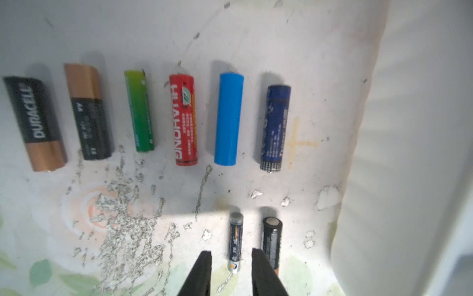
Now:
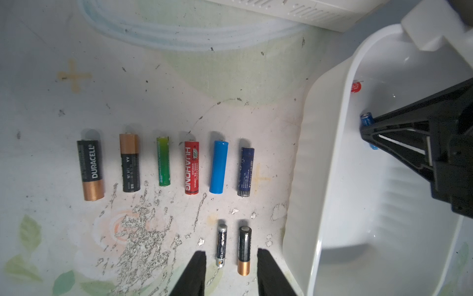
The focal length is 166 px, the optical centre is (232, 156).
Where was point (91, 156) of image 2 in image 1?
[27, 103]
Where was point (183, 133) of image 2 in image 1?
[170, 65]
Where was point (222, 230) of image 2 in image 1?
[236, 222]
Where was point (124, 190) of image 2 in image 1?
[85, 157]
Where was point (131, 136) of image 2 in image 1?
[84, 69]
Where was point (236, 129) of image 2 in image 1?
[258, 55]
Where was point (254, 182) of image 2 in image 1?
[288, 149]
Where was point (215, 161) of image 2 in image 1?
[221, 112]
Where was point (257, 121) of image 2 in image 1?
[296, 38]
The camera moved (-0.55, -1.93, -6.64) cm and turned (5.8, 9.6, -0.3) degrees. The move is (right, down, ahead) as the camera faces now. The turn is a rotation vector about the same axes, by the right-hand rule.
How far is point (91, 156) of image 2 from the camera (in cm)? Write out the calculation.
Match in image 1: (27, 103)
Lens distortion: small
Corrected for the turn = (27, 103) rotated by (-5.8, -9.6, 0.3) degrees = (-53, 108)
Parallax in x = -53 - 91 = -144 px
Pixels from centre = -53 - 232 = -285 px
Depth = (focal length * move right - pixels from centre * move ahead) / parallax = (166 * (-0.55) - (-285) * (-6.64)) / (-144) = (-91.3 - 1892.4) / (-144) = -1983.7 / (-144) = 13.8 cm
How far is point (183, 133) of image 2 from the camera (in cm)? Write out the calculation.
Match in image 1: (170, 65)
Lens distortion: small, but non-square pixels can throw off triangulation
Depth ~ 16.1 cm
